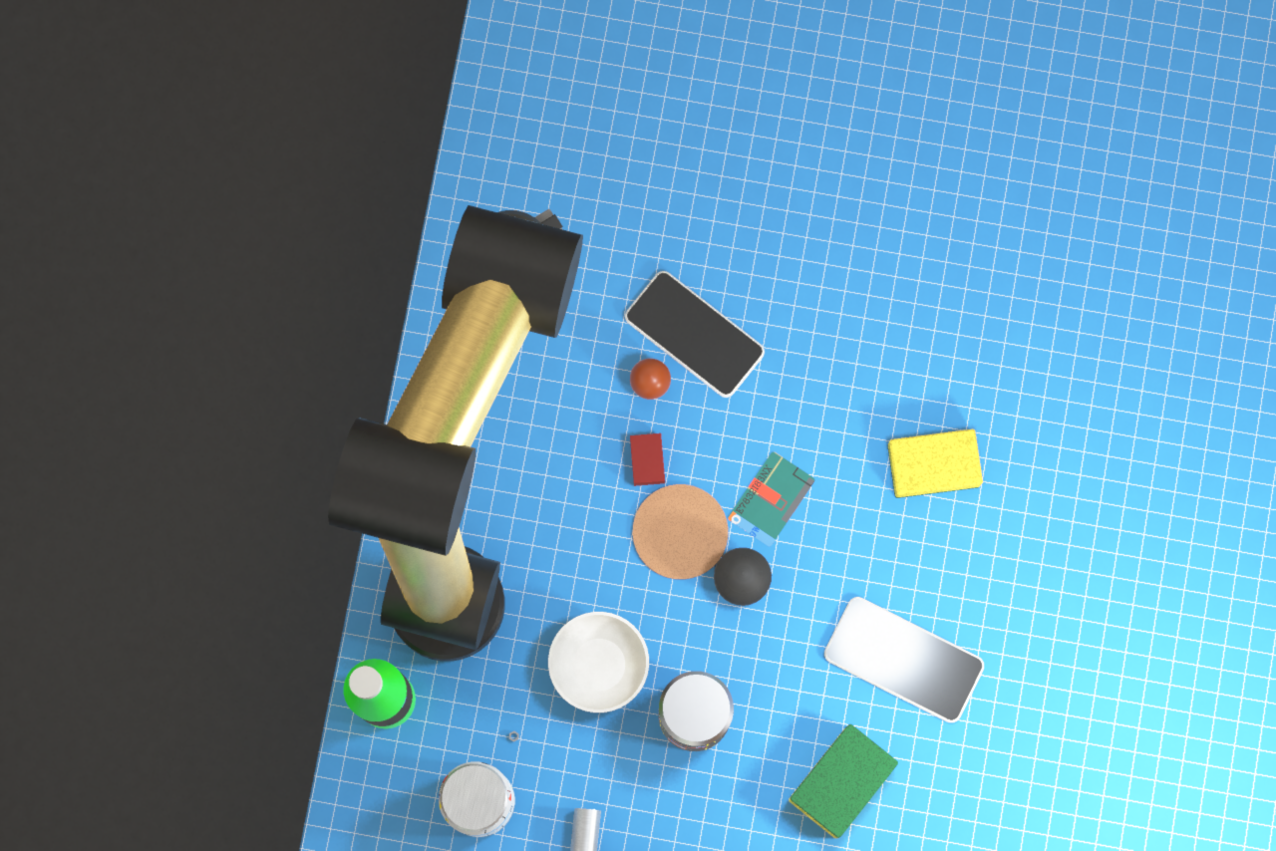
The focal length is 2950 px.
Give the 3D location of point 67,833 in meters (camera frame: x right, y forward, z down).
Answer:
(-0.701, 3.624, 0.502)

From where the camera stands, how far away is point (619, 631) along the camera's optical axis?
3.014 metres

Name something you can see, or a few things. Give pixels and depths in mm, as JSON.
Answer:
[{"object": "block", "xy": [647, 459], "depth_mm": 3038}]

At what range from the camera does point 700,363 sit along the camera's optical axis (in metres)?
3.067

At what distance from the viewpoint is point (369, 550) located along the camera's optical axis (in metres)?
3.044

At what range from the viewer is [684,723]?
2.904 meters

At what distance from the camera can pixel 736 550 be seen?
9.838 ft

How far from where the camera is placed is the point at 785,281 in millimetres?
3089

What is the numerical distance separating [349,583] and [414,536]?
133.0 cm

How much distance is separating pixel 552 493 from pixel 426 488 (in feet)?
2.343

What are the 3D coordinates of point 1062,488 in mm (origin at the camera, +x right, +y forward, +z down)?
(439, 3052, 66)

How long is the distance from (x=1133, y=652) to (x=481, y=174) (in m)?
0.841

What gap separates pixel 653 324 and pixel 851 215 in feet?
0.787

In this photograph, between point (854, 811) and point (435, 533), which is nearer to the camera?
point (435, 533)

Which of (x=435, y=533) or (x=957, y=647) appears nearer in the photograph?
(x=435, y=533)

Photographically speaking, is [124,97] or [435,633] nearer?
[435,633]

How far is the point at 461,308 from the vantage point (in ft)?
7.942

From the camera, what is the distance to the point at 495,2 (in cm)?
314.0
